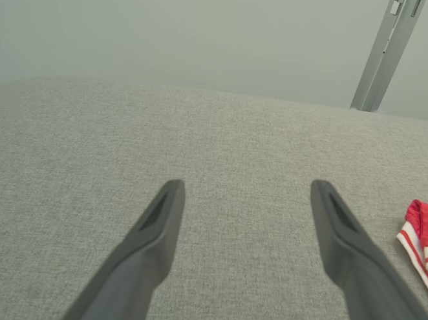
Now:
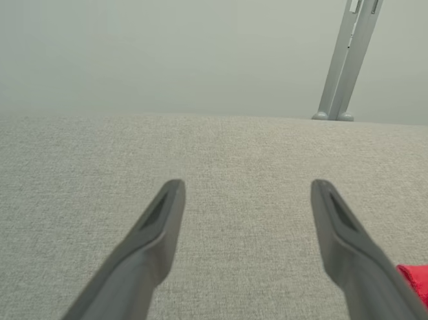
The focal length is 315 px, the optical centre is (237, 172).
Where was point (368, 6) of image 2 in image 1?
[409, 9]
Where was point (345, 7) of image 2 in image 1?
[386, 9]
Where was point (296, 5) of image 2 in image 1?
[339, 4]
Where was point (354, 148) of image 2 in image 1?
[384, 133]
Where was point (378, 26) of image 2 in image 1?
[416, 29]
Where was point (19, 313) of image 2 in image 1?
[114, 218]
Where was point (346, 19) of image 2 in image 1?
[386, 20]
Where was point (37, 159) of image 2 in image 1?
[114, 114]
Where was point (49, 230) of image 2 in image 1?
[131, 165]
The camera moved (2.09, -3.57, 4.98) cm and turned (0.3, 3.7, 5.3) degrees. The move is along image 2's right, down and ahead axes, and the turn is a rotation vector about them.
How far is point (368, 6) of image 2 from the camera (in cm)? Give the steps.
In image 1: (409, 9)
Lens distortion: small
With the camera's turn undone = (409, 9) rotated by (-0.3, -3.7, -5.3) degrees = (368, 2)
Shift in y = 2 − 6 = -4 px, too small to triangulate
Depth by eye ≈ 63.3 cm
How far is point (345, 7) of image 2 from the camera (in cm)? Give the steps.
In image 1: (386, 9)
Lens distortion: small
With the camera's turn undone = (386, 9) rotated by (-0.3, -3.7, -5.3) degrees = (347, 4)
Shift in y = 4 − 7 = -3 px, too small to triangulate
Depth by eye ≈ 63.1 cm
